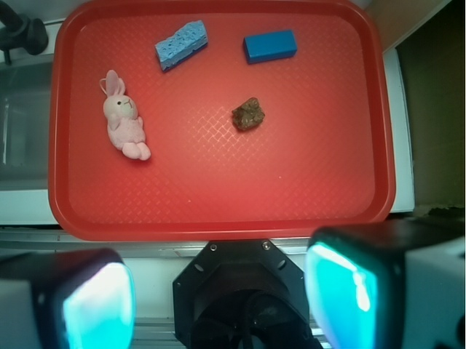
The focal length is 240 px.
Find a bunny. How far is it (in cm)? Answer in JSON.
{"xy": [124, 126], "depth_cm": 26.5}
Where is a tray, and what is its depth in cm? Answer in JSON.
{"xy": [219, 204], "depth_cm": 28.5}
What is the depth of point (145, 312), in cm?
27.4
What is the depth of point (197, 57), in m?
0.296
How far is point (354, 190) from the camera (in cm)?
28.6
